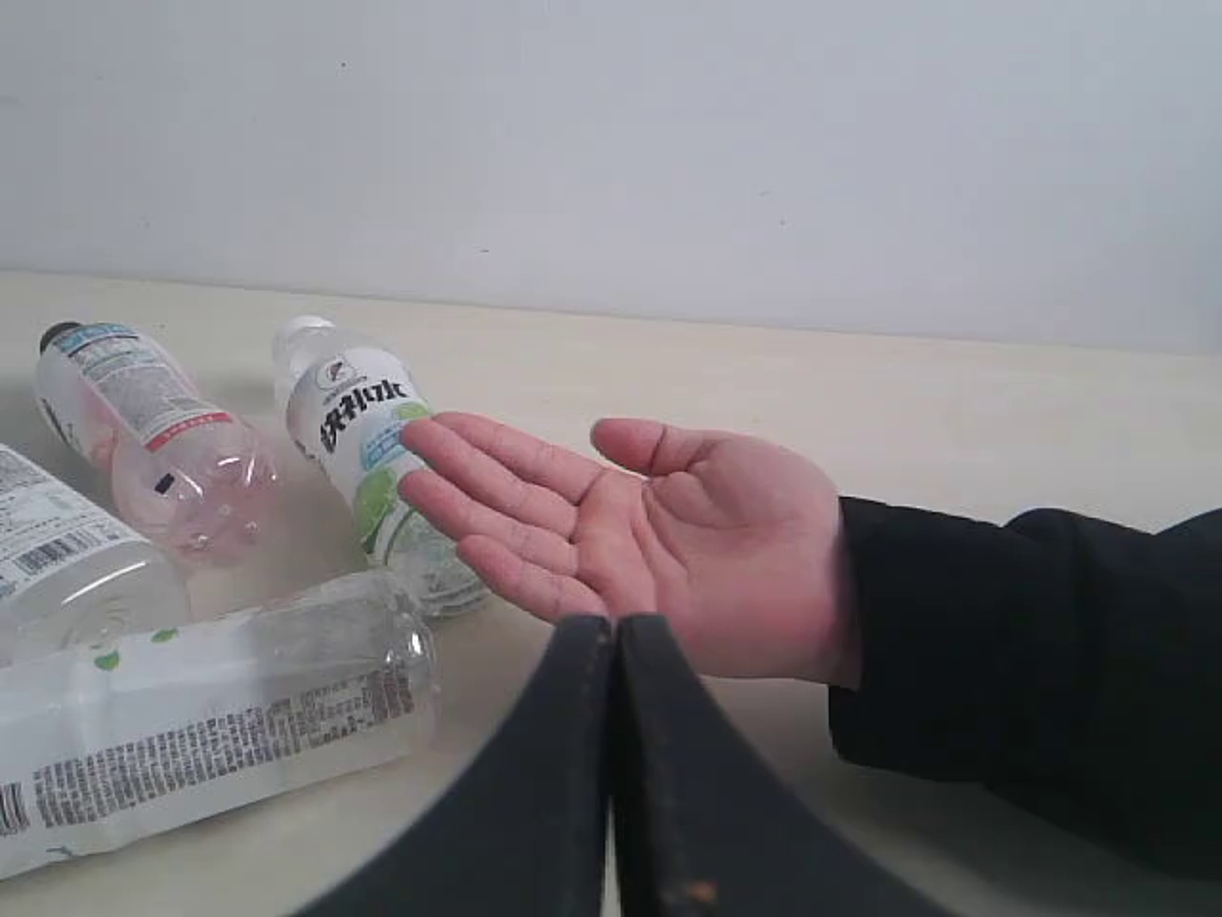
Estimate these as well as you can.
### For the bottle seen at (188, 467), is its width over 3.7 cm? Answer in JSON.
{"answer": true}

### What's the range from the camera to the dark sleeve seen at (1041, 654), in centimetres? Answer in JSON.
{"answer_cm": 25.8}

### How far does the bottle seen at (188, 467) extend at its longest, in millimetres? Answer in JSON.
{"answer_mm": 141}

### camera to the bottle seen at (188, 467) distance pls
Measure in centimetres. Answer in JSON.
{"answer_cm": 38.7}

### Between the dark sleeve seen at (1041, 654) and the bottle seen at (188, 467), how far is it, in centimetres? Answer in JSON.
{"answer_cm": 32.0}

